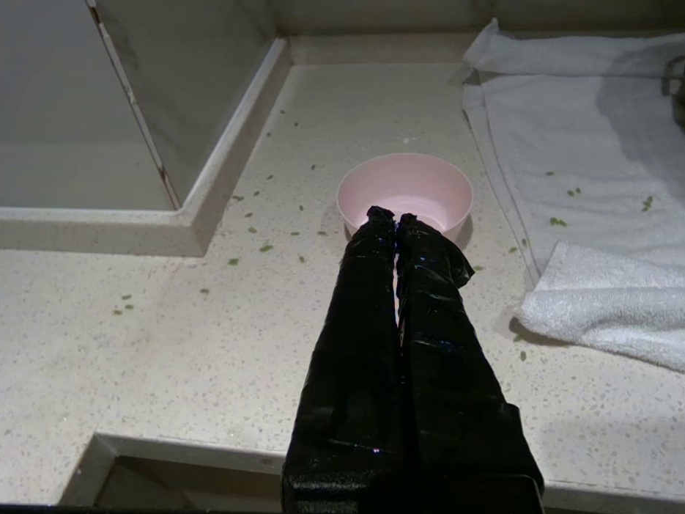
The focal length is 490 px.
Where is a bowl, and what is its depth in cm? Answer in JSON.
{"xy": [418, 179], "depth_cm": 45.7}
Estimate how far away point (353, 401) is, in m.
0.08
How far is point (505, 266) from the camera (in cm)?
40.8
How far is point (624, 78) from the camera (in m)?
0.57
